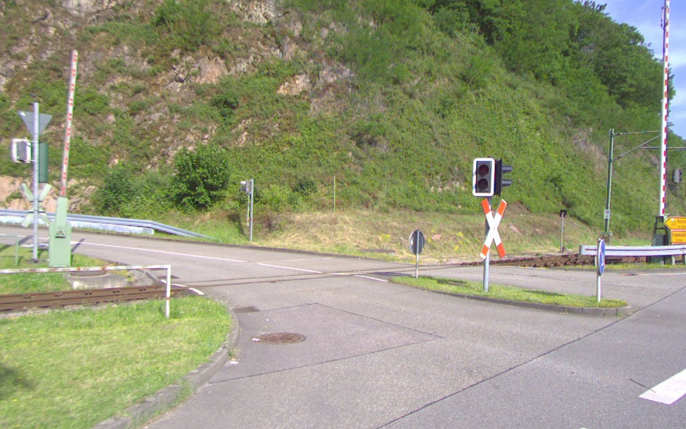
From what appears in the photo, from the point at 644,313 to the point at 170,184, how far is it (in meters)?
25.1

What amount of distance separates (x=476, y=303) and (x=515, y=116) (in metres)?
37.9

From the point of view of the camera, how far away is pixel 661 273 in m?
15.6

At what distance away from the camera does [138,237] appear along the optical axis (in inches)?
959

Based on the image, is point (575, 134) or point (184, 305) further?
point (575, 134)

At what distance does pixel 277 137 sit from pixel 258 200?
7378 millimetres

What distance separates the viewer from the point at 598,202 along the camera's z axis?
4061cm

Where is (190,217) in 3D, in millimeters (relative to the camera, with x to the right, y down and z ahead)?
(-7731, 155, 25724)

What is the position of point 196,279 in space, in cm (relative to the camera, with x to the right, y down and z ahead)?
(-383, 164, 1326)

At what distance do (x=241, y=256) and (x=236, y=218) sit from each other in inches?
278

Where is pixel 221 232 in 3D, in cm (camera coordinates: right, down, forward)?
(-573, 81, 2403)

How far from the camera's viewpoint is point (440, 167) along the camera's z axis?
32794 millimetres

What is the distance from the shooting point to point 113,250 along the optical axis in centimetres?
1876

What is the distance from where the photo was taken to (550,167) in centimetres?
4143

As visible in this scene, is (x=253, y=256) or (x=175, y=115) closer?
(x=253, y=256)

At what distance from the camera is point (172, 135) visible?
103 feet

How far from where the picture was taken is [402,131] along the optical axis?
111 feet

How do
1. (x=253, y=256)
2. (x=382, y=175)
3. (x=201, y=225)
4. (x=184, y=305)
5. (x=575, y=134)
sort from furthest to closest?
(x=575, y=134) > (x=382, y=175) > (x=201, y=225) > (x=253, y=256) > (x=184, y=305)

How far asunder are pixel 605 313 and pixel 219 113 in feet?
94.4

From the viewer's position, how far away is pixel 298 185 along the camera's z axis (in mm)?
27669

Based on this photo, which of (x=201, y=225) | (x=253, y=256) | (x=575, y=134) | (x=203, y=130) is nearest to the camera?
(x=253, y=256)

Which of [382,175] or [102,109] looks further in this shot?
[102,109]

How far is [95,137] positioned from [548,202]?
30922 millimetres
